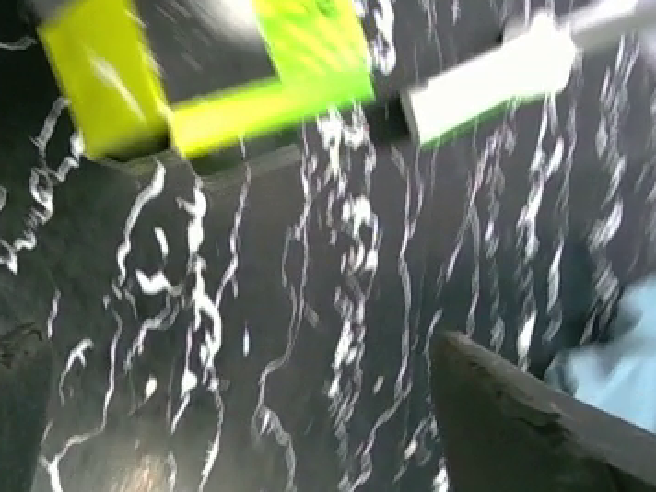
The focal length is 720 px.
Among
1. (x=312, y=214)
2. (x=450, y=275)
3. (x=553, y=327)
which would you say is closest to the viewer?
(x=312, y=214)

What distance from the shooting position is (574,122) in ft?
2.12

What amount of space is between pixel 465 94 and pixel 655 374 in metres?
0.28

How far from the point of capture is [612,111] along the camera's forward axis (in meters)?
0.70

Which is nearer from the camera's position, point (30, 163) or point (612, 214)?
point (30, 163)

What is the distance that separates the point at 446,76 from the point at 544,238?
17.2 centimetres

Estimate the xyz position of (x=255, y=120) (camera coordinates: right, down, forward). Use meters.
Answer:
(-0.023, -0.040, 0.228)

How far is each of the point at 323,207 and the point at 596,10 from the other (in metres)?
0.40

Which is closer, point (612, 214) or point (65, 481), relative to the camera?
point (65, 481)

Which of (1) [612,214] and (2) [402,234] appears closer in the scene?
(2) [402,234]

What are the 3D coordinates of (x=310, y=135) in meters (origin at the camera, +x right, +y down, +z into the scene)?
(-0.011, -0.063, 0.413)

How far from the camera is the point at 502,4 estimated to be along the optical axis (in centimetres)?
58.5

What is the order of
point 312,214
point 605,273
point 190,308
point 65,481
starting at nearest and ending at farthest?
point 65,481, point 190,308, point 312,214, point 605,273

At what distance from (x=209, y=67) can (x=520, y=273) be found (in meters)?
0.39

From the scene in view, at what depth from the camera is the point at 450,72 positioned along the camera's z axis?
49.1 centimetres

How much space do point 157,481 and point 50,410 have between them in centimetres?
6.2

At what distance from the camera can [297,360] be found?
386 mm

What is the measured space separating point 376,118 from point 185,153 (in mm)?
261

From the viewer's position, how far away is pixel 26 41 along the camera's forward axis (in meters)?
0.30

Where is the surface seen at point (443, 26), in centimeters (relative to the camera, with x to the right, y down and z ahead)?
(8.1, -15.6, 52.3)

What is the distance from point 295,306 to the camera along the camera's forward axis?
0.39 metres

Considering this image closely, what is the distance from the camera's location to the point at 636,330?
612 mm

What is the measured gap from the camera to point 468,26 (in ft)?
1.79
